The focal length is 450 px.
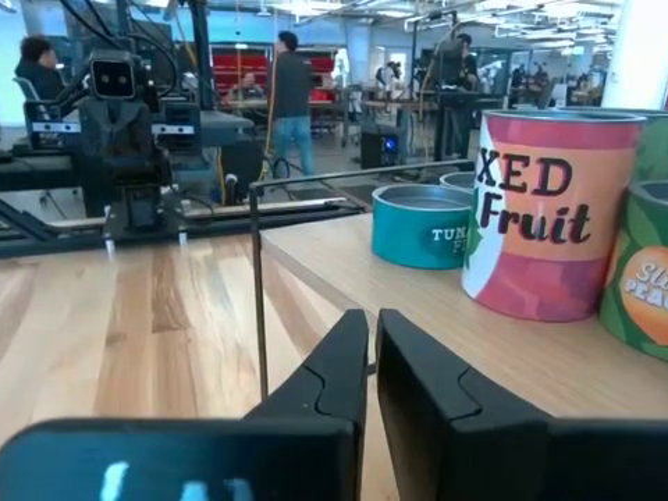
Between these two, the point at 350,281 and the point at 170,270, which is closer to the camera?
the point at 350,281

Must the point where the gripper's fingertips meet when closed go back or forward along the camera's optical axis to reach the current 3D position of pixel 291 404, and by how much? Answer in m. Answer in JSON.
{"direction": "back", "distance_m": 0.048}

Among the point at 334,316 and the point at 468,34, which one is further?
the point at 468,34

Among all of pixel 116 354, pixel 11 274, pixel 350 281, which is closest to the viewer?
pixel 350 281

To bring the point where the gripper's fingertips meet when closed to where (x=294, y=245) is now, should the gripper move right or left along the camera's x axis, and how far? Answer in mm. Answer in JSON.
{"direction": "left", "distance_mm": 34}

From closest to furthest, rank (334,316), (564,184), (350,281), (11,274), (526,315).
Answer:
1. (564,184)
2. (526,315)
3. (350,281)
4. (334,316)
5. (11,274)

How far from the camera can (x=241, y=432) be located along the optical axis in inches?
1.35

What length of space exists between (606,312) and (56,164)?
1.150 meters

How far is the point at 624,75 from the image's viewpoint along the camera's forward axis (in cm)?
393.8

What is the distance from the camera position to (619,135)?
16.7 centimetres

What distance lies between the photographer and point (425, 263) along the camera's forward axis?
9.59 inches

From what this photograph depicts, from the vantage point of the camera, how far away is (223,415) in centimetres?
34.7

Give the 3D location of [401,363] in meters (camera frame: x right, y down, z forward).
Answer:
(0.012, 0.020, 0.078)

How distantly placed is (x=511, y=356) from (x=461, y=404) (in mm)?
119

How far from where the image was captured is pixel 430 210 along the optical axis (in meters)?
0.235

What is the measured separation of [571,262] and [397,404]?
0.132 m

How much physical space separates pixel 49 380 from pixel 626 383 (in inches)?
16.58

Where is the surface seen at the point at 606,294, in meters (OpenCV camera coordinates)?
(0.113, 0.018, 0.187)

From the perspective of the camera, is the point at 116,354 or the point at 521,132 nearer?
the point at 521,132

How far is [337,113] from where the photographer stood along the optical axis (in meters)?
4.911

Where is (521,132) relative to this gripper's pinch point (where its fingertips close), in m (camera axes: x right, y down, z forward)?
(0.063, -0.065, 0.065)

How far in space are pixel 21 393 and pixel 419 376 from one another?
0.416 meters

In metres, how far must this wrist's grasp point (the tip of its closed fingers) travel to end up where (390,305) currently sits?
0.100

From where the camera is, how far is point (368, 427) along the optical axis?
0.335 meters

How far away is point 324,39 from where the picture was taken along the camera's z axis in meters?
4.650

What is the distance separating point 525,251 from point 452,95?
4.545 metres

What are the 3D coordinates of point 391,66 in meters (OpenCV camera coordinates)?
(0.590, -1.881, 4.620)
